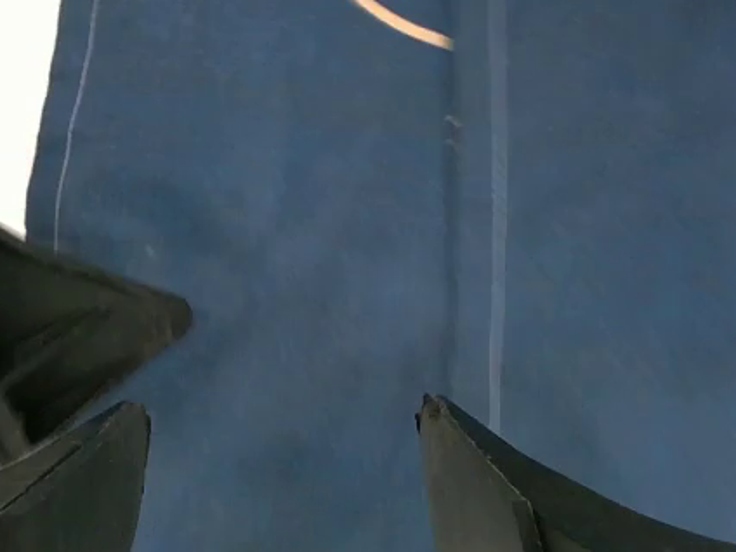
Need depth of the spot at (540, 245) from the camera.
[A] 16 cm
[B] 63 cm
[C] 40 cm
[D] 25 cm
D
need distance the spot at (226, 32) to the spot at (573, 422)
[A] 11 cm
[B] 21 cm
B
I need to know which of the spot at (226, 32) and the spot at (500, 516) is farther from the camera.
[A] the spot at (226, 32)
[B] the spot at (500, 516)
A
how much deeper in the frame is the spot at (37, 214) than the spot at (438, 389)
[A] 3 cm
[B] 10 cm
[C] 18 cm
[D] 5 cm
D
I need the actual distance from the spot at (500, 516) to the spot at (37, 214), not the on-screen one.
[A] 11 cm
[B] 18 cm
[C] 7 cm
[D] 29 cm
D
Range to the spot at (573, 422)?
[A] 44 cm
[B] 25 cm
B
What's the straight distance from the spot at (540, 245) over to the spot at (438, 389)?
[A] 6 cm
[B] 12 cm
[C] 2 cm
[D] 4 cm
A
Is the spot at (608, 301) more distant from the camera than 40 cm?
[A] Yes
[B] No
B
